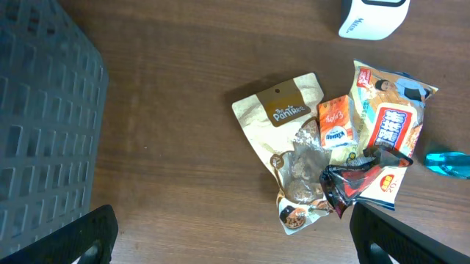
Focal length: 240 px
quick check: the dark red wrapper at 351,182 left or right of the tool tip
right
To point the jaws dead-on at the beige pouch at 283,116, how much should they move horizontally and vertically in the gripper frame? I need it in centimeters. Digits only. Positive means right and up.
[7.3, -6.8]
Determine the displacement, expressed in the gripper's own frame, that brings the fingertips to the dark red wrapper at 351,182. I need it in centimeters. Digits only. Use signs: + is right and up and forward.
[16.8, -14.5, 20.6]
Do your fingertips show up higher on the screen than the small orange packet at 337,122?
No.
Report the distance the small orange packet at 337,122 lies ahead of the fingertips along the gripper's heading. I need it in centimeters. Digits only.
25.4
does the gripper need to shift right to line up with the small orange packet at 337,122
Yes.
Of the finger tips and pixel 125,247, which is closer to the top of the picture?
The finger tips.
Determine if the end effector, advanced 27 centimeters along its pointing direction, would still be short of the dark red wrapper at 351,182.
No.
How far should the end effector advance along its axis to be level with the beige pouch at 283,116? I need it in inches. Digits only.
10.6
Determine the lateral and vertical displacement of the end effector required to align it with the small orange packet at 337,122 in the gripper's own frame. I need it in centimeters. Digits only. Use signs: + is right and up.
[15.2, -7.1]
